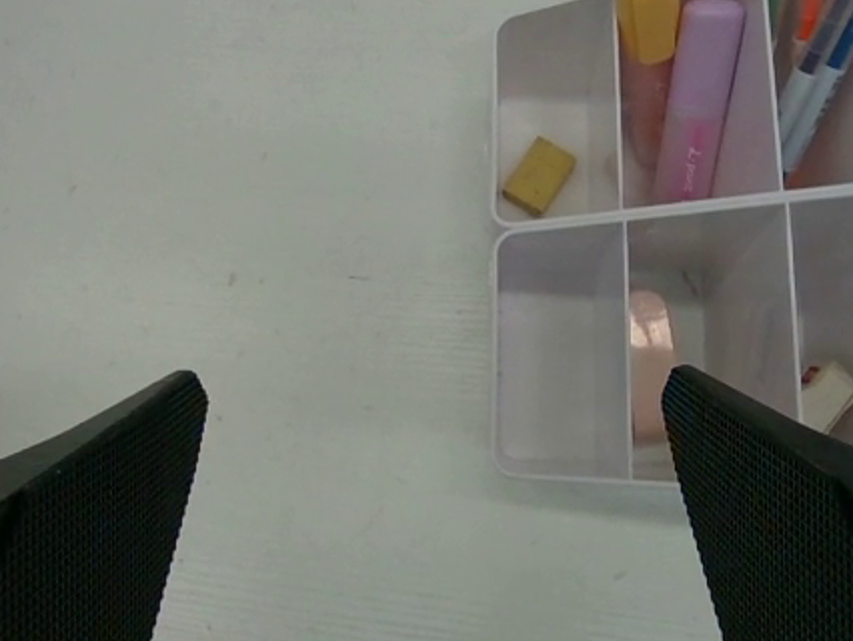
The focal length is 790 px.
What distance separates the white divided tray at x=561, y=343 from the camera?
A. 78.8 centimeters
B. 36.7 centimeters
B
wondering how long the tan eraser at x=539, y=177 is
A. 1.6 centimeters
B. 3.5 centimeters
B
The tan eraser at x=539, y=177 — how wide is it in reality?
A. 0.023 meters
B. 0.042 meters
A
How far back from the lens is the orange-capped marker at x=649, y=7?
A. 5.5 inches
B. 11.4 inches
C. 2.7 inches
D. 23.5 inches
B
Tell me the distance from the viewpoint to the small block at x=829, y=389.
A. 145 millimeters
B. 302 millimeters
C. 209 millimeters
B
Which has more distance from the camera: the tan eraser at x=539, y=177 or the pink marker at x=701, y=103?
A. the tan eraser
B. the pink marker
A
